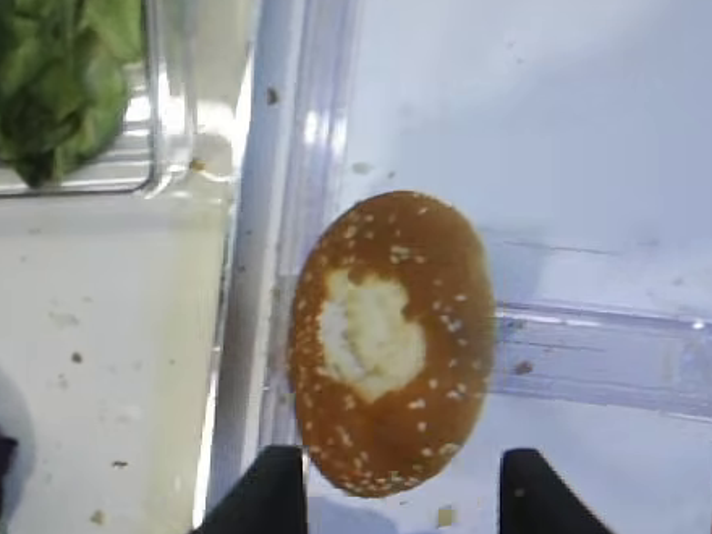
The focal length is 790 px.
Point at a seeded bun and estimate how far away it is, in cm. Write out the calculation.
Location: (390, 340)
Endpoints: (392, 193), (392, 492)
Span in the image = 492 - 193 = 299 px
Real span ≈ 8.7 cm
Distance = focal length × real span / span in the image = 790 × 8.7 / 299 = 23.0 cm
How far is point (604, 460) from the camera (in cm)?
29.6
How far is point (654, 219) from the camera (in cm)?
28.9
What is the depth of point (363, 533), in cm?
30.0
